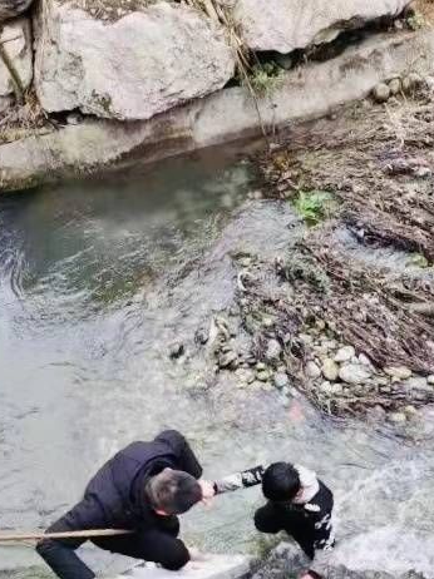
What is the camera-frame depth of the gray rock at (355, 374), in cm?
576.6
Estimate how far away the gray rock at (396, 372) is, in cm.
571.5
